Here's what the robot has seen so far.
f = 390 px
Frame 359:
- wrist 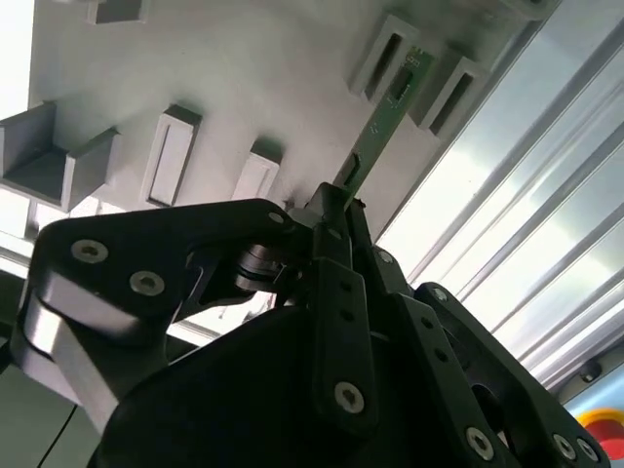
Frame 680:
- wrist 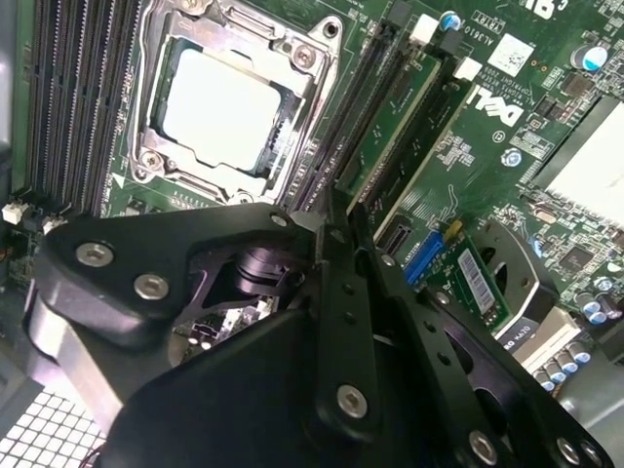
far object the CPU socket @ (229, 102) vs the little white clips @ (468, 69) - the CPU socket
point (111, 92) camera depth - 17 centimeters
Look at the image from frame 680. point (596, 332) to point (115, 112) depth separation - 3 centimeters
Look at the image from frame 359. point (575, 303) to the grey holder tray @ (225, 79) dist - 27 centimeters
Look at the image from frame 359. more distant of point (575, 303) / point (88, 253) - point (575, 303)
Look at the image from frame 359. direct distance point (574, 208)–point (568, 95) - 7 centimeters
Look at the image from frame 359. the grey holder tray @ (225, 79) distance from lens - 19 centimeters
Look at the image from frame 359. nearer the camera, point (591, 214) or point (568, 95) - point (568, 95)
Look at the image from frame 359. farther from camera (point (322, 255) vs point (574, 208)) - point (574, 208)
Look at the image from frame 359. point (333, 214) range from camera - 14 centimeters
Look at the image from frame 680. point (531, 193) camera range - 17 centimeters
